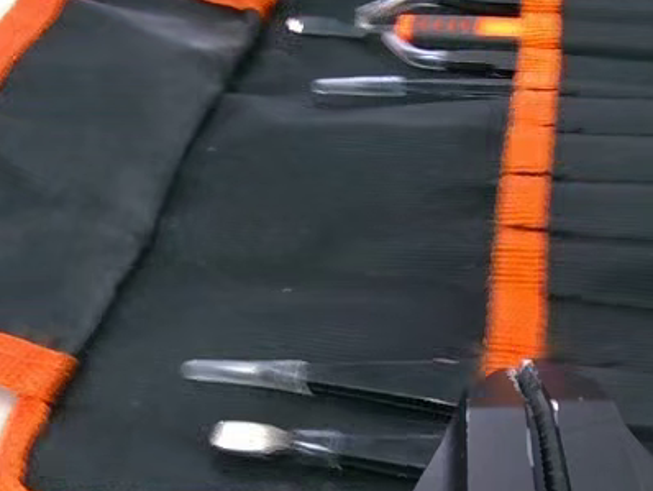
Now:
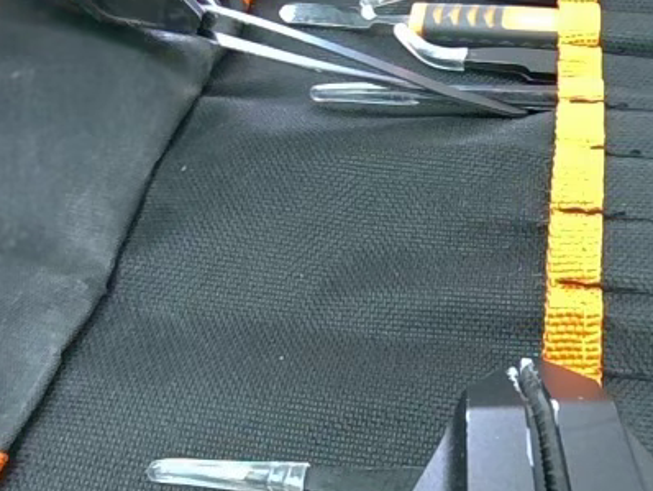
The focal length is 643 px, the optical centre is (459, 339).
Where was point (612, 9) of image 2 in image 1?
[571, 18]
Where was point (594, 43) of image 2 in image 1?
[553, 45]
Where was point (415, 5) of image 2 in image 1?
[403, 17]
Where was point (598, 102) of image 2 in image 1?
[550, 91]
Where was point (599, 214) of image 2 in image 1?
[547, 175]
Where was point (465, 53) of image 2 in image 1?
[443, 54]
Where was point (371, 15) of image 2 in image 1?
[365, 25]
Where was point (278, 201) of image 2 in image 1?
[286, 173]
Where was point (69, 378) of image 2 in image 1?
[123, 306]
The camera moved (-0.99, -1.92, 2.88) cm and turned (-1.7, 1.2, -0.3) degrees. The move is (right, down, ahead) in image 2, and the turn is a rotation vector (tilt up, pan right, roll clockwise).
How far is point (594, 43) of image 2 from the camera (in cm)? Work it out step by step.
In image 1: (553, 45)
Lens distortion: small
With the camera's turn undone = (553, 45) rotated by (1.7, -1.2, 0.3) degrees = (542, 23)
Parallax in x = 542 - 594 = -52 px
Pixels from centre = 542 - 459 = 83 px
Depth = (focal length · move right - pixels from centre · move ahead) / parallax = (643 · (-0.99) - 83 · 2.88) / (-52) = (-636.57 - 239.04) / (-52) = -875.61 / (-52) = 16.8 cm
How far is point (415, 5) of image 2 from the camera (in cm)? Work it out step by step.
In image 1: (403, 17)
Lens distortion: small
With the camera's turn undone = (403, 17) rotated by (1.7, -1.2, 0.3) degrees = (390, -8)
Parallax in x = 390 - 415 = -25 px
Pixels from centre = 390 - 459 = -69 px
Depth = (focal length · move right - pixels from centre · move ahead) / parallax = (643 · (-0.99) - (-69) · 2.88) / (-25) = (-636.57 - (-198.72)) / (-25) = -437.85 / (-25) = 17.5 cm
